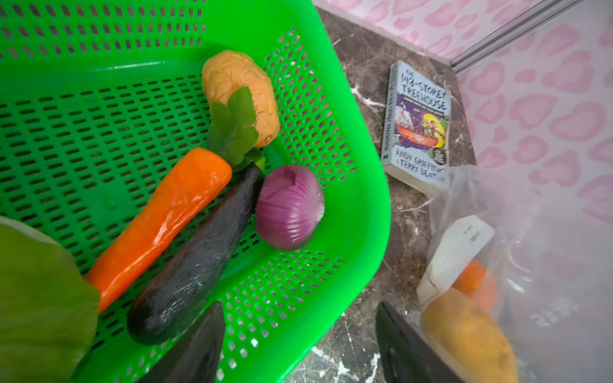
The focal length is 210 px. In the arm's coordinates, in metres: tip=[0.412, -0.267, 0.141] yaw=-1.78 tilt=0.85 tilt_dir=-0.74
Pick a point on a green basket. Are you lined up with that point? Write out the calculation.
Green basket: pixel (371, 205)
Spot straight below the gripper: (229, 281)
Error right in the image ≈ 0.093 m
Error up in the image ≈ 0.060 m
Image right, in the arm's axes = (cos(yaw), sin(yaw)) = (cos(-1.78), sin(-1.78)) = (-0.208, -0.978)
Image up, in the arm's axes = (-sin(yaw), cos(yaw)) = (0.978, -0.208)
Move = error right · image right + error up · image up = 0.093 · (-0.208, -0.978) + 0.060 · (0.978, -0.208) = (0.039, -0.103) m
Target = tip + move = (0.412, -0.267) + (0.039, -0.103) = (0.451, -0.370) m
Distance to move = √(0.039² + (-0.103)²) = 0.110 m
Lined up (within 0.02 m)? 0.110 ≥ 0.02, so no
